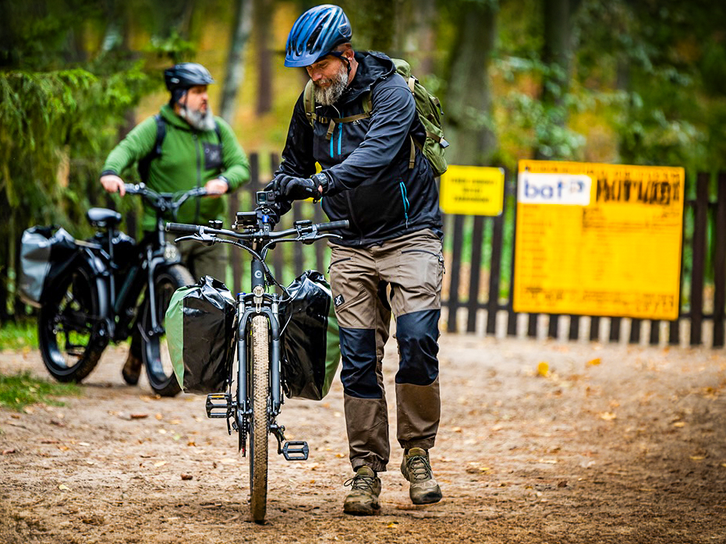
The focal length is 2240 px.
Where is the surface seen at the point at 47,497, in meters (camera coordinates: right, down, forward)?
(-1.33, 0.95, 9.41)

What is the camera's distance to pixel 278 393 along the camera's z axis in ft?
29.7

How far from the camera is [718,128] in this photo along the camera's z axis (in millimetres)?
43221

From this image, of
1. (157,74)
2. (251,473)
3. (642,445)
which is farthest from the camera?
(157,74)

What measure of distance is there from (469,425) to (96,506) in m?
5.76

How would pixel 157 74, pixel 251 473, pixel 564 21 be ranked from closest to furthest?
1. pixel 251 473
2. pixel 157 74
3. pixel 564 21

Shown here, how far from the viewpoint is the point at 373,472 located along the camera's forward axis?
9.78 metres

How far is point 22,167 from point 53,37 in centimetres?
121

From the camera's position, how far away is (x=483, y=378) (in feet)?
59.5

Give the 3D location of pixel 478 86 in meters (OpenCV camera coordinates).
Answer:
(2.14, -3.44, 41.62)

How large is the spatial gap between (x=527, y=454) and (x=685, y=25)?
93.1 feet

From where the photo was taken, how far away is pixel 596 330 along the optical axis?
73.4 ft

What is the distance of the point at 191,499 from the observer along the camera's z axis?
32.1 ft

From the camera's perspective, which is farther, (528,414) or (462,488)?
(528,414)

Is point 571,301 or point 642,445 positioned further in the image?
point 571,301

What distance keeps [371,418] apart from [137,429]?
11.8ft

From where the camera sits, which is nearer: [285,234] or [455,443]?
[285,234]

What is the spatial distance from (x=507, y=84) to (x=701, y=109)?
18.9 ft

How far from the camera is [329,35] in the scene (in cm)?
923

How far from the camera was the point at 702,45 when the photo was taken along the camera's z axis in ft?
139

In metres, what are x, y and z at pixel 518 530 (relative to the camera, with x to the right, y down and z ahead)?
(0.64, 1.06, 9.20)

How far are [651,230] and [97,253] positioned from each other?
7454 millimetres

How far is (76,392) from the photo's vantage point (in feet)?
49.3
